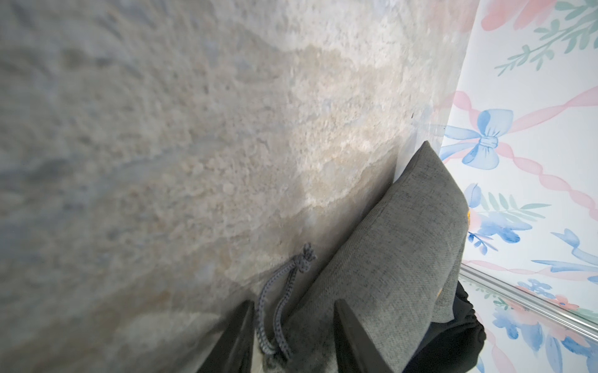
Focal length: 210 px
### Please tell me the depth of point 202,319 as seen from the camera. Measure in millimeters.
approx. 75 millimeters

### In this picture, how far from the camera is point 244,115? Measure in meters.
approx. 0.063 meters

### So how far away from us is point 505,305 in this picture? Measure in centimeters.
approx. 66.7 centimeters

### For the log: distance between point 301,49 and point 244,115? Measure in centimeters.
approx. 3.1 centimeters

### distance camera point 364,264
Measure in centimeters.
approx. 12.8 centimeters

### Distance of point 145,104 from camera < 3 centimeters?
no

